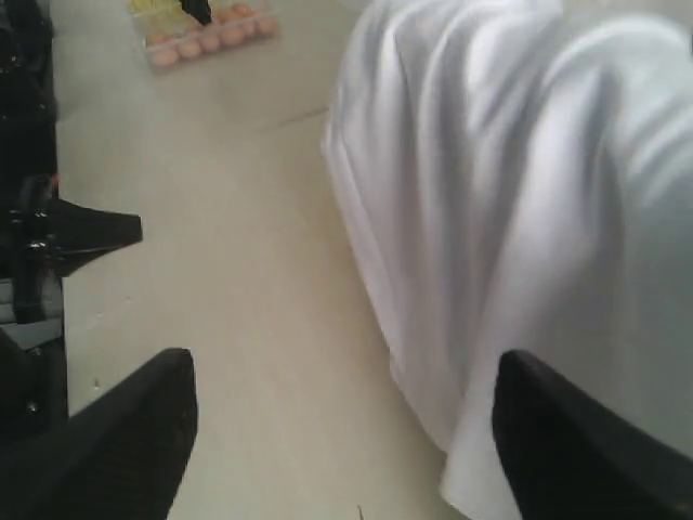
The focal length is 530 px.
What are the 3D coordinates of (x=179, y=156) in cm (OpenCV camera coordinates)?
(-26.9, -13.5, 86.9)

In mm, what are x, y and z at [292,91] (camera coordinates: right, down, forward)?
(-94, -268, 967)

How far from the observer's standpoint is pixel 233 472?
460 mm

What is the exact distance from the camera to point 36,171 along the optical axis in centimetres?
95.9

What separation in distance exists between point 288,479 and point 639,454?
416 millimetres

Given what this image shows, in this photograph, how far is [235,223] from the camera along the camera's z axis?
716 mm

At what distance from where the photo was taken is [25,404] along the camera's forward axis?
515 millimetres

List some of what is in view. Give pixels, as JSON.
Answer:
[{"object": "shirt", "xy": [520, 195]}]

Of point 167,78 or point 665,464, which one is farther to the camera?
point 167,78

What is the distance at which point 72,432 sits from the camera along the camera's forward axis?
81mm

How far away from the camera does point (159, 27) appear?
1227mm

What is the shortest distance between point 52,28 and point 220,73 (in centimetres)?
73.2

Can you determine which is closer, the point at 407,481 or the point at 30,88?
the point at 407,481

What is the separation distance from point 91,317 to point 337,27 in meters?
0.800

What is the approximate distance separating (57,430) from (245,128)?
0.854 m

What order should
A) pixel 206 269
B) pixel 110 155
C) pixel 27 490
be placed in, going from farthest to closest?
pixel 110 155
pixel 206 269
pixel 27 490

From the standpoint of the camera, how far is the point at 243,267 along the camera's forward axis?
2.140 feet

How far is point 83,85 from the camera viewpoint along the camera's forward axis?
45.42 inches
